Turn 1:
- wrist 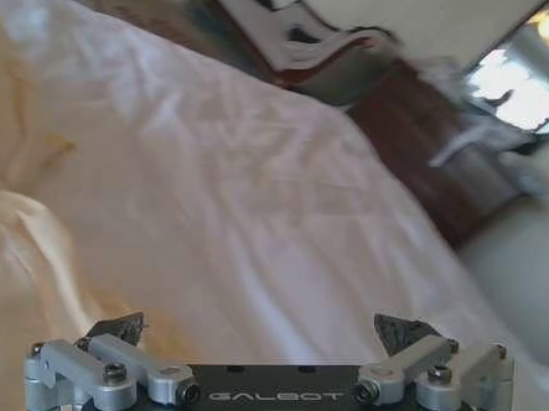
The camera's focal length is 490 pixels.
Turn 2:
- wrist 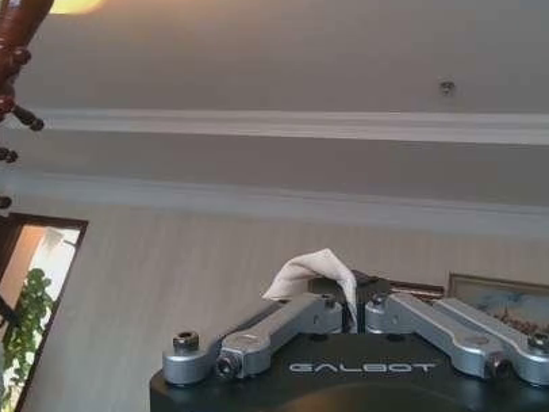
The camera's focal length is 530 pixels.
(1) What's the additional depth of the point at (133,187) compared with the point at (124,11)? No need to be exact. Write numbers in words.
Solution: eight feet
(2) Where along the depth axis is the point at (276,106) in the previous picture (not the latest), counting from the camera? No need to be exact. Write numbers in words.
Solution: four feet
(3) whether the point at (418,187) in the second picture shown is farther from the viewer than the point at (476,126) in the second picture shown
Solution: yes
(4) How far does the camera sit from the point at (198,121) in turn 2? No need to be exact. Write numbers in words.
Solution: eleven feet
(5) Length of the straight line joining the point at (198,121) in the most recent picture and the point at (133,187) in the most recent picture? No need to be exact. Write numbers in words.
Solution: five feet
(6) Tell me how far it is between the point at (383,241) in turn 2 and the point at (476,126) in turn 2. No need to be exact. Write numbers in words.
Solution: four feet
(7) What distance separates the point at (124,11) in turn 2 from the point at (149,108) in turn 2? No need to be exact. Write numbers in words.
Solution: four feet
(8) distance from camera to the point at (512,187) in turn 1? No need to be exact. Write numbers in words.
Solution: nine feet
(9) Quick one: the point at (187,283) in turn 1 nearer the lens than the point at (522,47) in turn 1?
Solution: yes
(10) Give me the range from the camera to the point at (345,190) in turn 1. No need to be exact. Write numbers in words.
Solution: four feet
